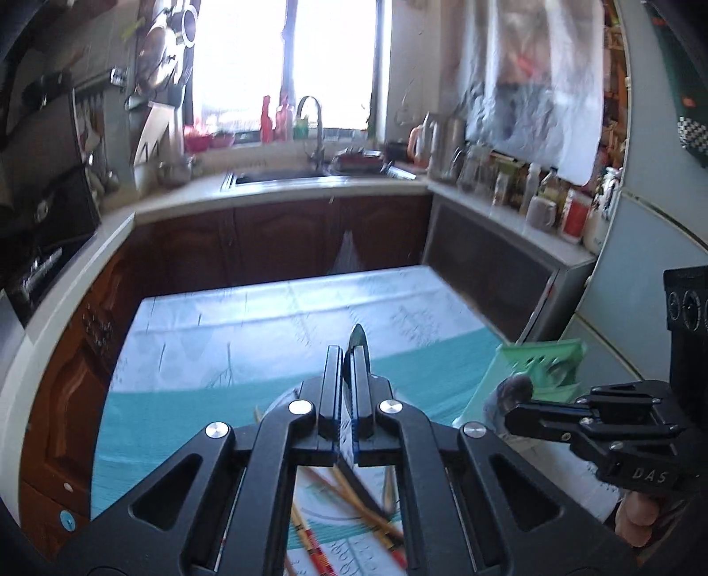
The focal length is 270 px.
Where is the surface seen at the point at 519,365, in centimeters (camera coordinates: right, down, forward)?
(18.1, 9.0, 23.4)

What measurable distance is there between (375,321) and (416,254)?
737 mm

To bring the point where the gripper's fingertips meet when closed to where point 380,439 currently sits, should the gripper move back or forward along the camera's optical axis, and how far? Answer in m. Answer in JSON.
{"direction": "back", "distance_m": 0.059}

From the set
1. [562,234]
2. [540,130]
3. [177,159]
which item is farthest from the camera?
[177,159]

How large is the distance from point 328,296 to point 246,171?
942mm

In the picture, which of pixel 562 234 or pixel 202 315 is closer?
pixel 202 315

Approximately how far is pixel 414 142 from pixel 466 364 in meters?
1.095

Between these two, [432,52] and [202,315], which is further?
[432,52]

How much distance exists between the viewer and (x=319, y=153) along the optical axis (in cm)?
119.4

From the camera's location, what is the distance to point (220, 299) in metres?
0.495

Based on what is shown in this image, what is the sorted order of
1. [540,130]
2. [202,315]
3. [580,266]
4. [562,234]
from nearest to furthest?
[202,315] → [580,266] → [562,234] → [540,130]

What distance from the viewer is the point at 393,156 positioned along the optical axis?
1316 mm

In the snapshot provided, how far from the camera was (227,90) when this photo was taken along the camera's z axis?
1.084 meters

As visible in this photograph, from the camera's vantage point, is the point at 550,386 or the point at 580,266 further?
the point at 580,266

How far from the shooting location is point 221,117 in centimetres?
115.0

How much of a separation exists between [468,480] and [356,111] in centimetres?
164.8

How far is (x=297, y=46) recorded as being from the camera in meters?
1.061

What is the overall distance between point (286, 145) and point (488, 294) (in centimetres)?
113.1

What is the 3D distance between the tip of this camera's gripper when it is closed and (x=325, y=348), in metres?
0.289

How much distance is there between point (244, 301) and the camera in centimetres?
49.7

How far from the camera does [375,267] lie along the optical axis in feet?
3.620

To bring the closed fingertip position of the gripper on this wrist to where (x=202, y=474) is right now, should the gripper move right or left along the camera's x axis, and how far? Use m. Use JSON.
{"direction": "left", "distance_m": 0.036}

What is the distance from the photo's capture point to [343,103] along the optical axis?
1.312 metres

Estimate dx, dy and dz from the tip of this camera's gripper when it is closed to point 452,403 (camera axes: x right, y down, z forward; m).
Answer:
(0.144, 0.136, 0.196)

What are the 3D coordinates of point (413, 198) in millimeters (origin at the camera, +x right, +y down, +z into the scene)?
(260, -312, 1005)

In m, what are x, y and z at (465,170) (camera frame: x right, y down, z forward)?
(0.456, -0.418, 0.919)

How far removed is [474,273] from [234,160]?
1.172 m
